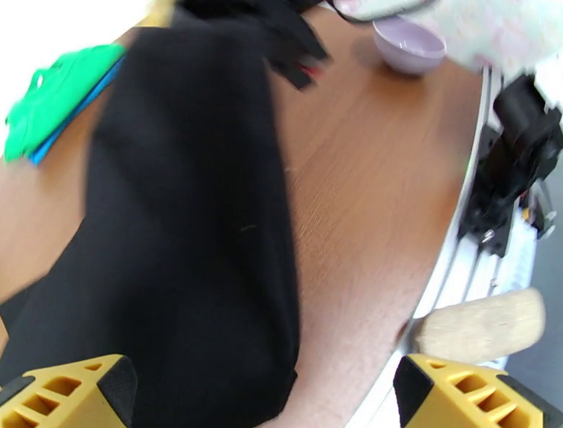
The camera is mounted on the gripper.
Q1. Depth estimate for the spot at (476, 283), please.
[A] 0.245 metres
[B] 0.623 metres
[C] 0.153 metres
[D] 0.390 metres
A1. A

Q2. I need to know which is nearer the camera, the spot at (311, 422) or the spot at (364, 90).
[A] the spot at (311, 422)
[B] the spot at (364, 90)
A2. A

Q3. When you look at this photo, can you tell me which of the two, the spot at (462, 284) or the spot at (29, 238), is positioned farther away from the camera that took it?
[A] the spot at (29, 238)
[B] the spot at (462, 284)
A3. A

Q4. farther from camera: the spot at (469, 14) or the spot at (78, 32)?
[A] the spot at (78, 32)
[B] the spot at (469, 14)
A4. A

